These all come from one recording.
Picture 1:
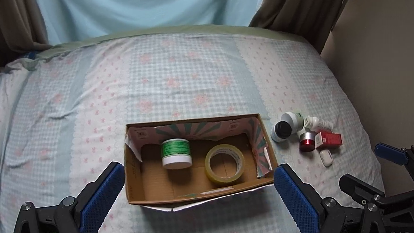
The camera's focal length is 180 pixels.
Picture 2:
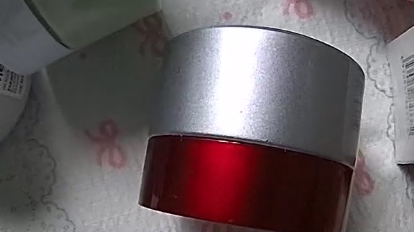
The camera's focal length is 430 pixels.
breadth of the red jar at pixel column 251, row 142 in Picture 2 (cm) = 4.7
